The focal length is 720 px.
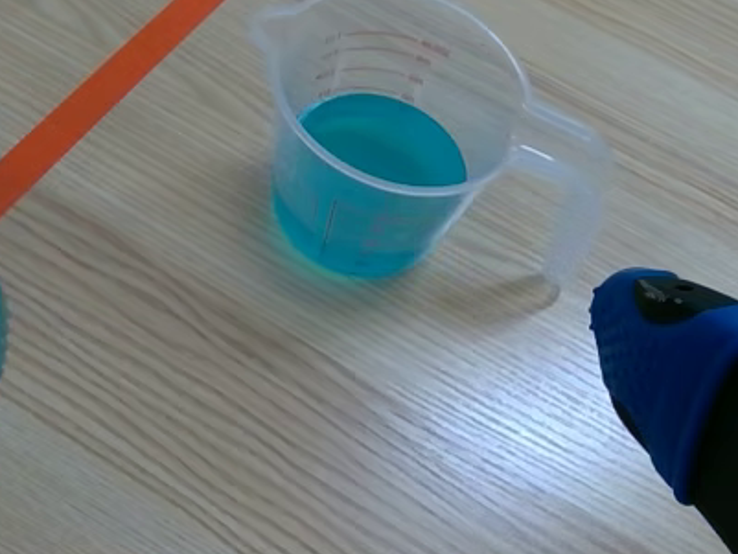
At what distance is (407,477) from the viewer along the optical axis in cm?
27.5

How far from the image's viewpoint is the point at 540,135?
0.358 m

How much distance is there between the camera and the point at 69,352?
27.7cm

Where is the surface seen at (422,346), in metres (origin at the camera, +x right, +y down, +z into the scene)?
(0.022, 0.029, 0.300)

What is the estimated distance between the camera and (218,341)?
0.943 ft

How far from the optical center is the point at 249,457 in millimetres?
270

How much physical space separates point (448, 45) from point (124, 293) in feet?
0.533

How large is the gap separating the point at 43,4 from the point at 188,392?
0.214 meters

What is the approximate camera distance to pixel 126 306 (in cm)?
28.8

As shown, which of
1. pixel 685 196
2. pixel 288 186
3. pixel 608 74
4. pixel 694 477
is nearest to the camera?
pixel 694 477

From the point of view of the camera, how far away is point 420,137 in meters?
0.311

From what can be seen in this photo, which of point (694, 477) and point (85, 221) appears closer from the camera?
point (694, 477)

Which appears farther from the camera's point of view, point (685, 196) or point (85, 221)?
point (685, 196)

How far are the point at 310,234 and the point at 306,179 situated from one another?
3.7 cm

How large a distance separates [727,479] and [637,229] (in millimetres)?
272

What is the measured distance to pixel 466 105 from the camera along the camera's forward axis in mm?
292

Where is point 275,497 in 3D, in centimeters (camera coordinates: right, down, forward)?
(-3.4, 8.1, 26.5)

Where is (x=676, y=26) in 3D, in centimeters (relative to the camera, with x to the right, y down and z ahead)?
(17.6, -14.4, 41.0)

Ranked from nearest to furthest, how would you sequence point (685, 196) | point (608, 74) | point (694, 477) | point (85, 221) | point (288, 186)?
point (694, 477)
point (288, 186)
point (85, 221)
point (685, 196)
point (608, 74)

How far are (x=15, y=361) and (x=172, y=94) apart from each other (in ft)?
0.463

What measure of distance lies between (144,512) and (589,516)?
0.167 meters

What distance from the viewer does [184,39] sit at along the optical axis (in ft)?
1.161

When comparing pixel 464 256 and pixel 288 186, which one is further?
pixel 464 256
